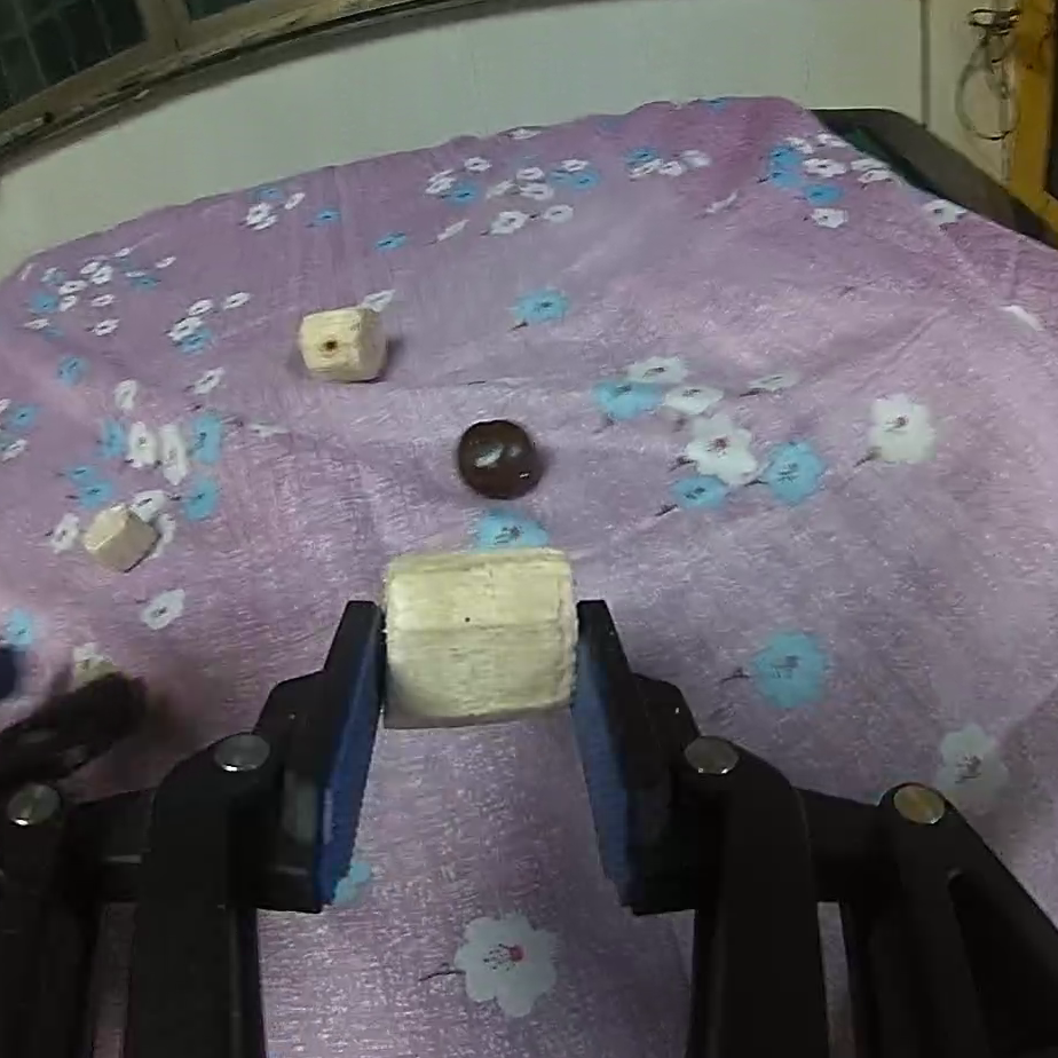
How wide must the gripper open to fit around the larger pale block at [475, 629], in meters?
Maybe 0.030 m.

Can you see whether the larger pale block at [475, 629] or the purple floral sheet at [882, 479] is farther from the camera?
The purple floral sheet is deeper.

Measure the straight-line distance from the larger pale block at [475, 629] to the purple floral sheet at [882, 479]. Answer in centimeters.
roughly 15.7 cm

